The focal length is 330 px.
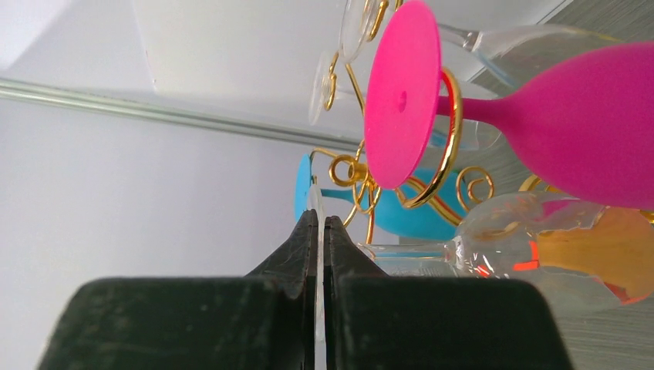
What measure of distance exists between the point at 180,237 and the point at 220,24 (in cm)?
45.2

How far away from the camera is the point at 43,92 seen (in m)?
0.708

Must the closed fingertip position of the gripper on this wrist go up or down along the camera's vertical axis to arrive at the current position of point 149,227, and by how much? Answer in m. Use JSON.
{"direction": "down", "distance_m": 0.072}

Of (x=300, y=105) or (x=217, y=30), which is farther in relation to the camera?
(x=300, y=105)

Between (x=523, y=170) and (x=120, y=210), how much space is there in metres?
0.772

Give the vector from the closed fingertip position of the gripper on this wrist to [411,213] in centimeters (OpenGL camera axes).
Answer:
(8.6, -1.1, -18.7)

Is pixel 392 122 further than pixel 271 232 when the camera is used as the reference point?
No

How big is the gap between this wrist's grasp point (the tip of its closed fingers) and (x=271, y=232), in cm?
67.7

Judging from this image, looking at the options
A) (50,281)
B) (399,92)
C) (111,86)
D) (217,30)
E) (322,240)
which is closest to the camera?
(322,240)

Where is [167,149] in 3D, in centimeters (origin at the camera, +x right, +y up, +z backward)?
(-38.0, 8.7, -78.2)

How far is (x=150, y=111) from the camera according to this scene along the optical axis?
76.5 cm

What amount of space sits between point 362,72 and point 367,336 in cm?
65.4

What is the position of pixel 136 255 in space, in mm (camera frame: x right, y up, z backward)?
(-406, -147, -699)

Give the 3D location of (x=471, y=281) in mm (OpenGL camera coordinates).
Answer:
(15, -10, -35)

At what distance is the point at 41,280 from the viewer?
25.03 inches

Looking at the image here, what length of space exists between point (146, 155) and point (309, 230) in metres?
0.768

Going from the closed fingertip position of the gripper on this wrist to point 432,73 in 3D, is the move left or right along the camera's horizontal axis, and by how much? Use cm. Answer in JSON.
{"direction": "right", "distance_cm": 3.7}

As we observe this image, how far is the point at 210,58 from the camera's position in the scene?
615mm

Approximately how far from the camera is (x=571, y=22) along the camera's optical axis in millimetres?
440

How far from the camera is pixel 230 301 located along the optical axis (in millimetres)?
33

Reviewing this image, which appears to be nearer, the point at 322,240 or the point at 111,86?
the point at 322,240

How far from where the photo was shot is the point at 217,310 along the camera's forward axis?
3.3 centimetres

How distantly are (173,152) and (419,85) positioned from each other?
77.7cm

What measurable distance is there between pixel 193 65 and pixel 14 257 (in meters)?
0.503

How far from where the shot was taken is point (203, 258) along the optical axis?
74.0 cm

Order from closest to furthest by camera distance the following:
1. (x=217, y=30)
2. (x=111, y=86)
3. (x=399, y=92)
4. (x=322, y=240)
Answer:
(x=322, y=240)
(x=399, y=92)
(x=217, y=30)
(x=111, y=86)

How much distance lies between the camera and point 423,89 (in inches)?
4.48
